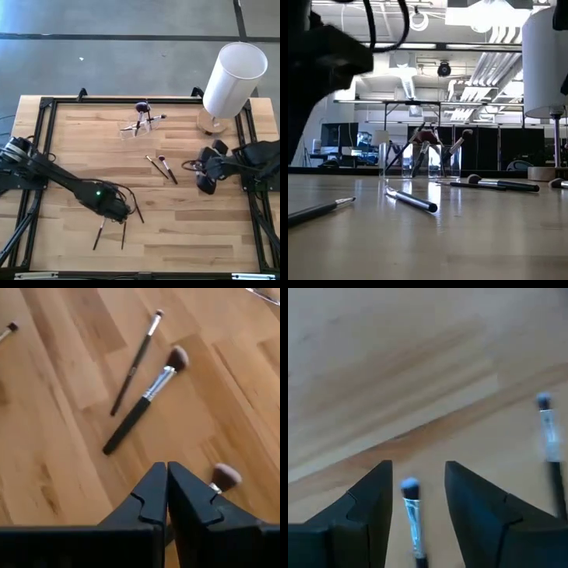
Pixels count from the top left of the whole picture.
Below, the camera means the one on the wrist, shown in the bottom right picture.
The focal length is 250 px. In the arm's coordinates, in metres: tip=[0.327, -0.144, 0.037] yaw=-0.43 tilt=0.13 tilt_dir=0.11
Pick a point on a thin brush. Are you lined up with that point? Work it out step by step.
Thin brush: at (412, 510)
Going straight down, the gripper lands at: (410, 445)
Offset right in the image ≈ 0.002 m
Offset up in the image ≈ -0.044 m
Image right, in the arm's axes = (cos(yaw), sin(yaw)) = (cos(-0.43), sin(-0.43)) = (0.909, -0.417)
Image up, in the arm's axes = (-sin(yaw), cos(yaw)) = (0.417, 0.909)
Move = offset right * image right + offset up * image up = 0.002 * (0.909, -0.417) + (-0.044) * (0.417, 0.909) = (-0.017, -0.041) m
Goal = tip + move = (0.327, -0.144) + (-0.017, -0.041) = (0.310, -0.185) m
Length of the move = sqrt((-0.017)^2 + (-0.041)^2) = 0.044 m
Lined up (within 0.02 m)? 0.044 >= 0.02, so no
